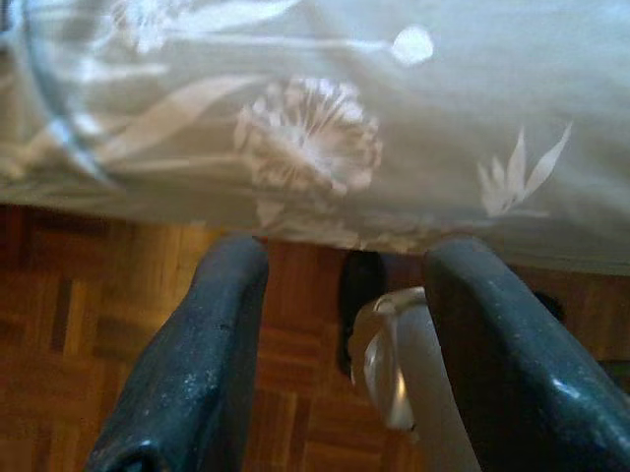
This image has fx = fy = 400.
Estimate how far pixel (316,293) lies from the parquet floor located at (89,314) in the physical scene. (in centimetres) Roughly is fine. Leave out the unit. 40
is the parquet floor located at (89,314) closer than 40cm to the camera No.
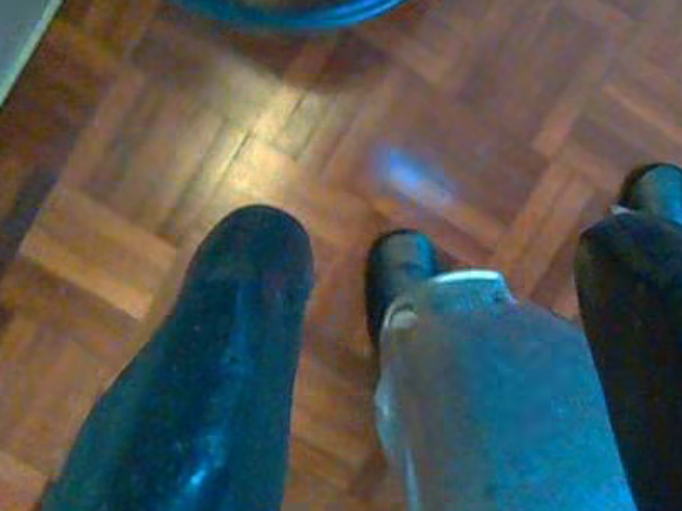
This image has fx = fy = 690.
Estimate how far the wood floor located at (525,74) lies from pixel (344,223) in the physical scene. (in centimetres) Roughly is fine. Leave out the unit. 22
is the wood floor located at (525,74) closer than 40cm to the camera No.
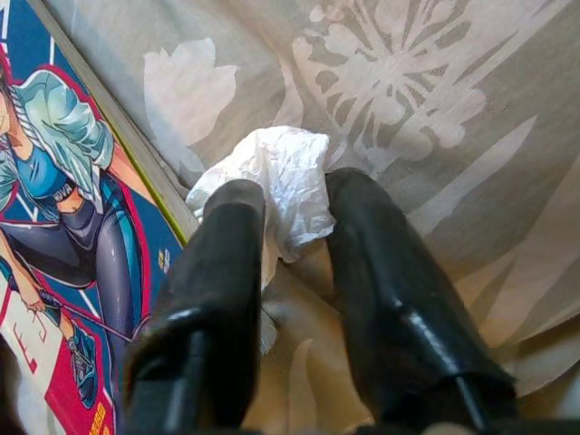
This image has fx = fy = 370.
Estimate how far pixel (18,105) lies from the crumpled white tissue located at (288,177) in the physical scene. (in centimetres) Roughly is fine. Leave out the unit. 12
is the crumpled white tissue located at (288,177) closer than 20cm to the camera Yes.
